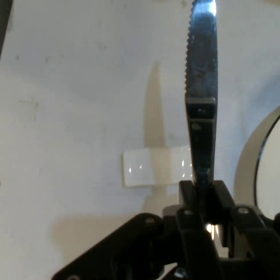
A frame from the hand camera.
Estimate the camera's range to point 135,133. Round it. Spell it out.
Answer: twelve inches
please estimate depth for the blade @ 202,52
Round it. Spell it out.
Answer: five inches
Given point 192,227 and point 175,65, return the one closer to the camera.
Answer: point 192,227
